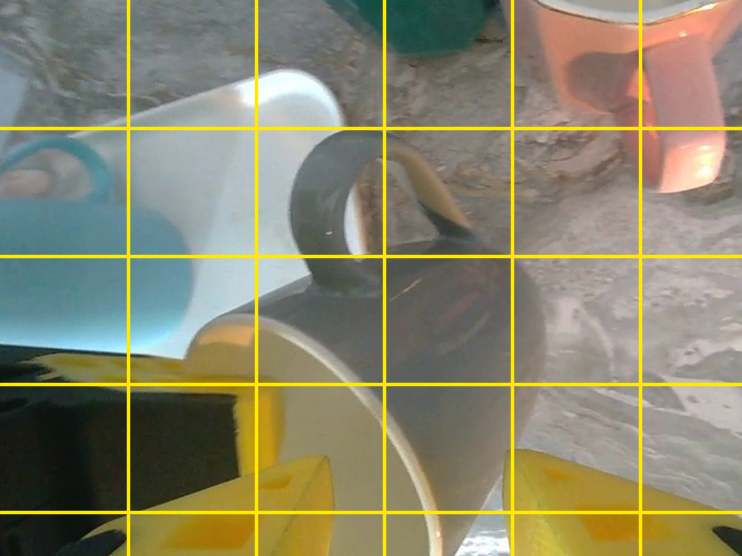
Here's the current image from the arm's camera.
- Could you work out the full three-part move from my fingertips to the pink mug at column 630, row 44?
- Right by 2.1 inches / up by 2.9 inches / forward by 2.8 inches.
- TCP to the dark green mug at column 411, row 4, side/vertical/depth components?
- Left by 0.0 inches / up by 3.5 inches / forward by 5.6 inches.
